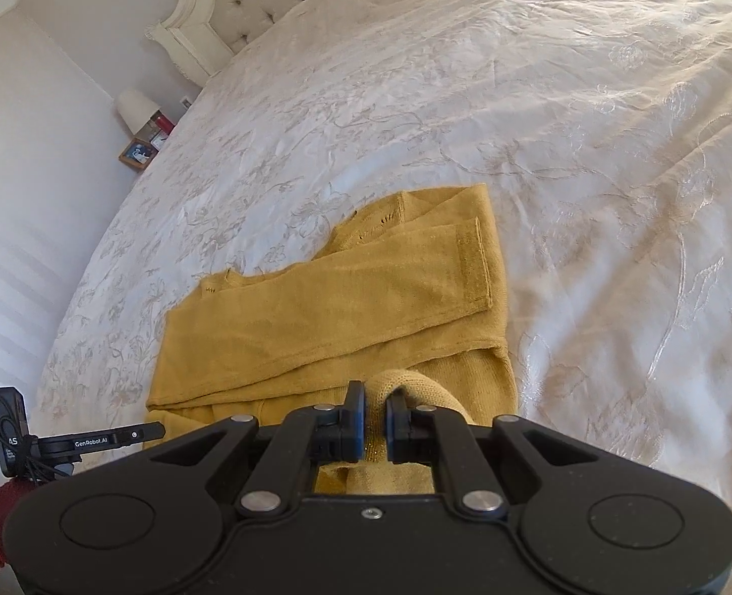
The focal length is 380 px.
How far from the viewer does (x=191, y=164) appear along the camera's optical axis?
84.1cm

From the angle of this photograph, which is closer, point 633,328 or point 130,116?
point 633,328

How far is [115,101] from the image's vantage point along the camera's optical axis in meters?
1.580

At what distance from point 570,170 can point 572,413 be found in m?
0.189

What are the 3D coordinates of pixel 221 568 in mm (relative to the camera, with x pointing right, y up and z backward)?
(-21, -38, -40)

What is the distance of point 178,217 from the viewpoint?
0.643 meters

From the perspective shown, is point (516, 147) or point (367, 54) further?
point (367, 54)

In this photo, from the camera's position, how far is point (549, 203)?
254 millimetres

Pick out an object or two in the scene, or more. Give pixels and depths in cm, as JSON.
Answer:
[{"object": "lamp", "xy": [139, 107], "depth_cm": 149.2}, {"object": "black tracker mount", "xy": [92, 439], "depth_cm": 23.9}, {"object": "tufted headboard", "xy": [228, 18], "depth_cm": 123.2}]

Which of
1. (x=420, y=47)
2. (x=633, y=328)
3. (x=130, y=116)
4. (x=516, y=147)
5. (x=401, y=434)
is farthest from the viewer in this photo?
(x=130, y=116)

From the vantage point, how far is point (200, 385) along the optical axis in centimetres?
35.0

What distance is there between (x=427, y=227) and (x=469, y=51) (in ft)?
1.142

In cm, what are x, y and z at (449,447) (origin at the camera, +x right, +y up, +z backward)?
(1.8, -3.3, -7.6)

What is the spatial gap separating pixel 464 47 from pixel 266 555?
613 mm

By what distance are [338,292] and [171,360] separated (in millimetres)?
252

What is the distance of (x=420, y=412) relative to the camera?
0.337 feet

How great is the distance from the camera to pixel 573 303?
21.1 cm

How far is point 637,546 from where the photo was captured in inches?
1.39
